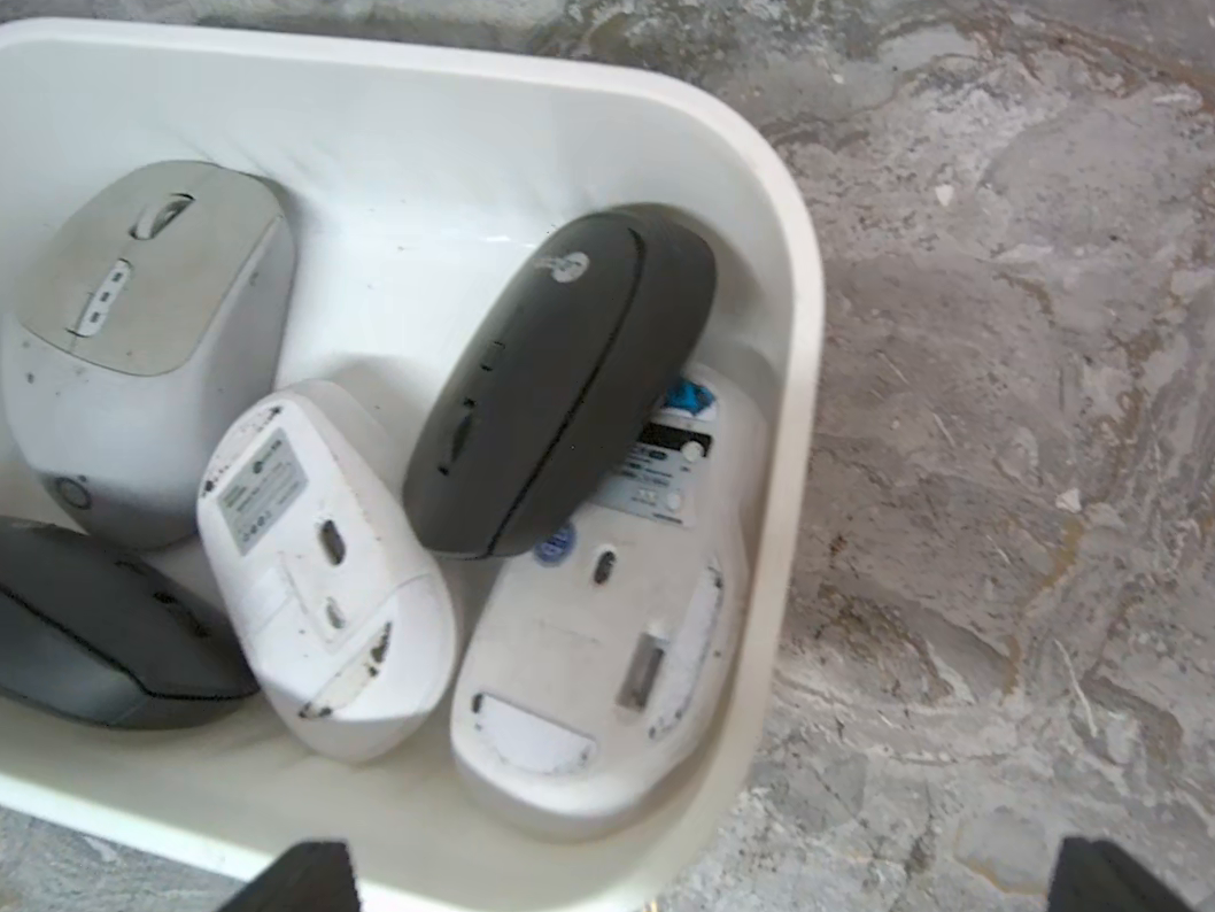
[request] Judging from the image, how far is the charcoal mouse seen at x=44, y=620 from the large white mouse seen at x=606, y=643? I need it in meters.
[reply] I get 0.13 meters.
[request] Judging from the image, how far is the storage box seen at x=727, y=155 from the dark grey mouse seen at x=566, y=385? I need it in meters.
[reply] I get 0.06 meters.
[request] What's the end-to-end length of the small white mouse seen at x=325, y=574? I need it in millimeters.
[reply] About 92 millimeters, I think.
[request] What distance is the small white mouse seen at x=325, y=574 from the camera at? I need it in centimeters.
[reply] Estimated at 19 centimeters.
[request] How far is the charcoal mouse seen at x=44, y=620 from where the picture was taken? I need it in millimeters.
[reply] The depth is 176 millimeters.
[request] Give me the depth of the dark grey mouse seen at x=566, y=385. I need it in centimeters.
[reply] Approximately 17 centimeters.
